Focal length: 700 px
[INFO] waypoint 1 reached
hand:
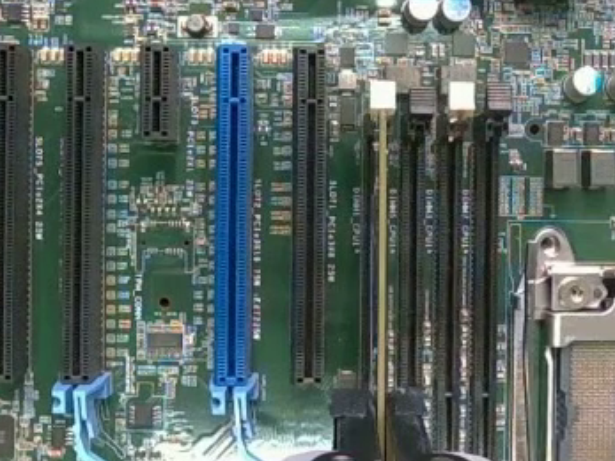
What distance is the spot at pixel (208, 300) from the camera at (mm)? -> 197 millimeters
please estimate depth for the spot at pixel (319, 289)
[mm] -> 194 millimeters
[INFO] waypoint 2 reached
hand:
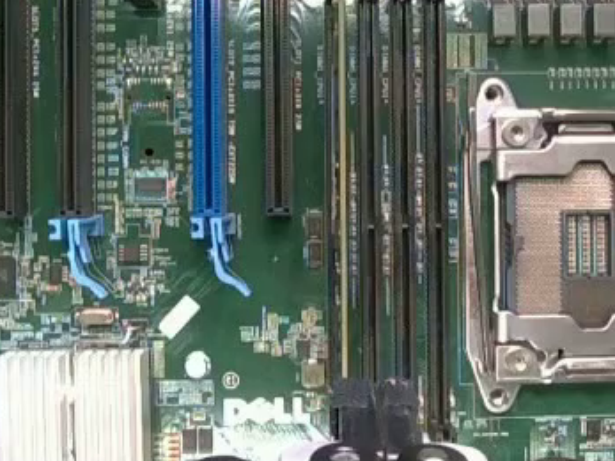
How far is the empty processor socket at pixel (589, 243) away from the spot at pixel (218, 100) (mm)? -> 122 millimeters
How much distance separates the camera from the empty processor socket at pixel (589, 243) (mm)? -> 214 millimeters
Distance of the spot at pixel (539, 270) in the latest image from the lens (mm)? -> 215 millimeters
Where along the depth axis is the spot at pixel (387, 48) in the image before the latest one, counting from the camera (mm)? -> 191 millimeters
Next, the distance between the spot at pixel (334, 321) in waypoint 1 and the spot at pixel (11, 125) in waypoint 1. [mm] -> 103 millimeters
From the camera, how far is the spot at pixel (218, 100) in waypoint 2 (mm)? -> 208 millimeters
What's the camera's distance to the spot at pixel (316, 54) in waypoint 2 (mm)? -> 213 millimeters
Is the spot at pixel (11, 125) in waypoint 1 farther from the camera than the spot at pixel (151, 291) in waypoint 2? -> no
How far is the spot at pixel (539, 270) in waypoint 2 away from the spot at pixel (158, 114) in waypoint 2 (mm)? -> 127 millimeters
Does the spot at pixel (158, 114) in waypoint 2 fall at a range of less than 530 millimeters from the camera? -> yes
